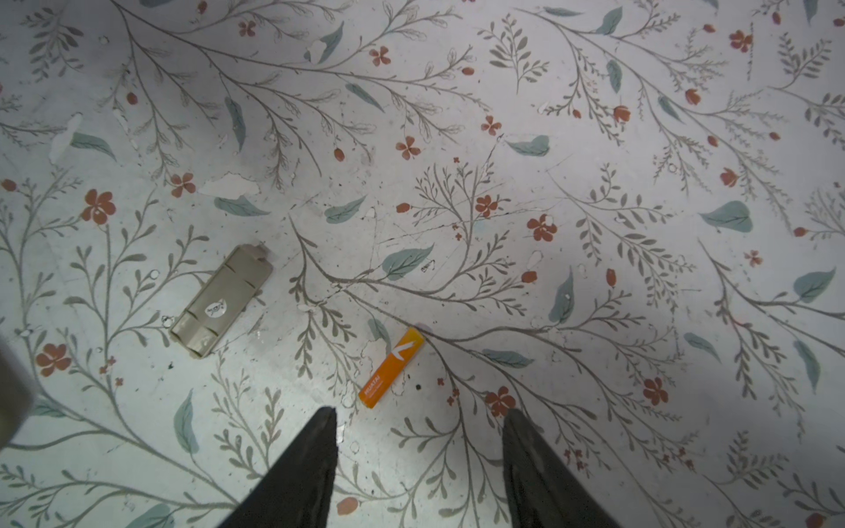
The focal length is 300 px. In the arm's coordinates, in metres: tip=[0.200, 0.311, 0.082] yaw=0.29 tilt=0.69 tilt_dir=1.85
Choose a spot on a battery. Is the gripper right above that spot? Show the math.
Battery: pixel (390, 368)
Spot straight below the gripper: (415, 385)
Offset right in the image: about -0.013 m
Offset up in the image: about 0.009 m
Image right, in the arm's axes = (cos(yaw), sin(yaw)) = (cos(0.29), sin(0.29)) = (0.958, 0.286)
Image up, in the arm's axes = (-sin(yaw), cos(yaw)) = (-0.286, 0.958)
Move = offset right * image right + offset up * image up = -0.013 * (0.958, 0.286) + 0.009 * (-0.286, 0.958) = (-0.015, 0.005) m
Goal = tip + move = (0.200, 0.311) + (-0.015, 0.005) = (0.185, 0.316) m
Length of the move = sqrt((-0.015)^2 + 0.005^2) = 0.016 m
Lined up (within 0.02 m)? 0.016 < 0.02, so yes
